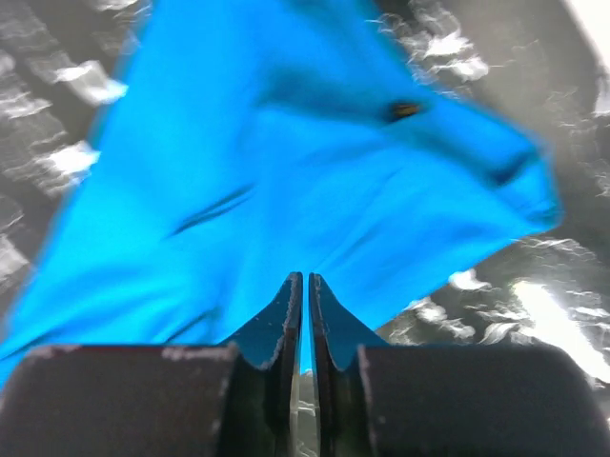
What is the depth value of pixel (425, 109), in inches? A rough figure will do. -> 8in
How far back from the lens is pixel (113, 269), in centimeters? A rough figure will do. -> 26cm
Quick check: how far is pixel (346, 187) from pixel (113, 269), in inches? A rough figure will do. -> 7in
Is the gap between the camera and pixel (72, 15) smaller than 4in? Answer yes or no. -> no
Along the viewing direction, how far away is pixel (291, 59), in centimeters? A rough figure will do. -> 19cm
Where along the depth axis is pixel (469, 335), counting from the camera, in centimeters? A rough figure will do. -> 26cm
